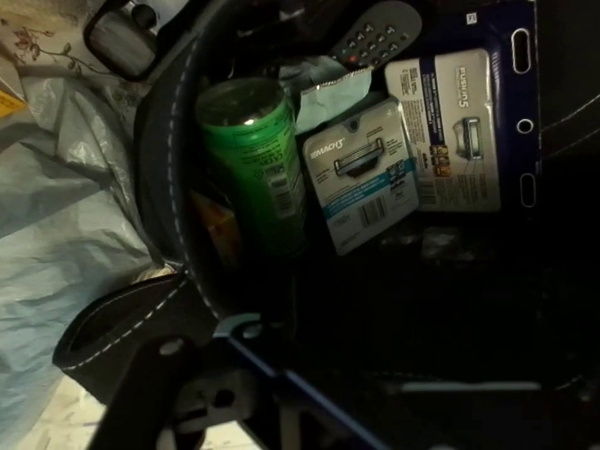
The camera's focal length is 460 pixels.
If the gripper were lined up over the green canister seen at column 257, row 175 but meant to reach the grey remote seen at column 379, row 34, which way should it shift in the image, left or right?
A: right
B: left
A
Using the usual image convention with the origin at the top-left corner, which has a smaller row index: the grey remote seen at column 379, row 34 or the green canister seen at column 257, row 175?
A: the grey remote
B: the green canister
A
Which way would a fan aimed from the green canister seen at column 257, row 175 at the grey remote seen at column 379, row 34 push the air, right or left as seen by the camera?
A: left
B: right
B
